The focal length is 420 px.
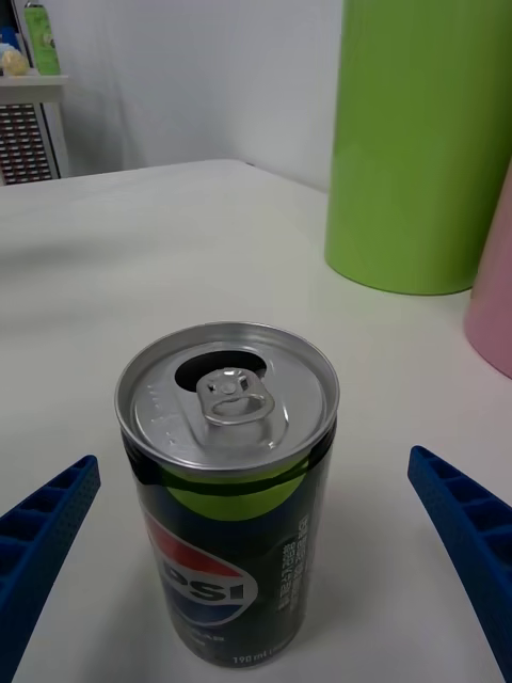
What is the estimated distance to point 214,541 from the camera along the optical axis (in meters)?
0.091

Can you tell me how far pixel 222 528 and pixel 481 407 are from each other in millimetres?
206

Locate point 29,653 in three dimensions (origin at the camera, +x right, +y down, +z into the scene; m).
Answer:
(-0.076, 0.105, 0.141)

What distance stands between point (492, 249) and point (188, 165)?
63.0 centimetres

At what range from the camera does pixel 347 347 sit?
0.291 metres

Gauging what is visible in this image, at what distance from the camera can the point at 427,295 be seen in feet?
1.154

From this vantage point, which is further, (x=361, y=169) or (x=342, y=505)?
(x=361, y=169)

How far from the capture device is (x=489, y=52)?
0.251m

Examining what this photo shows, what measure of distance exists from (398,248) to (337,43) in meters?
0.340

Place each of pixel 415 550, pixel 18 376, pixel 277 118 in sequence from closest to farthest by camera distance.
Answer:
1. pixel 415 550
2. pixel 18 376
3. pixel 277 118

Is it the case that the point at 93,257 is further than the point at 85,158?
No

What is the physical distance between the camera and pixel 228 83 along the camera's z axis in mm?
739

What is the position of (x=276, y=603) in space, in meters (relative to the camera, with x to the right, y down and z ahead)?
(0.007, 0.071, 0.114)

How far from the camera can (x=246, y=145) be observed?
757 millimetres

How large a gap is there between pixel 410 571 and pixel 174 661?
9.3 cm

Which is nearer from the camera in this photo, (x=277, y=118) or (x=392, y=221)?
(x=392, y=221)

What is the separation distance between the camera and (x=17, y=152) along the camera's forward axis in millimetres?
2761

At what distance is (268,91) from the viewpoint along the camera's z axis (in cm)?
65.3

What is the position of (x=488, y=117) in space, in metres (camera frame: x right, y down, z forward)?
(0.156, -0.150, 0.273)

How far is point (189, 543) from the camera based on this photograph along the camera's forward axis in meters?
0.094

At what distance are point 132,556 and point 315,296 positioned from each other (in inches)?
9.66

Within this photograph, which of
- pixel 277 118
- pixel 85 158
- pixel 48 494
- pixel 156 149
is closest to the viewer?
pixel 48 494

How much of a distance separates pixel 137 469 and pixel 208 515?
19mm
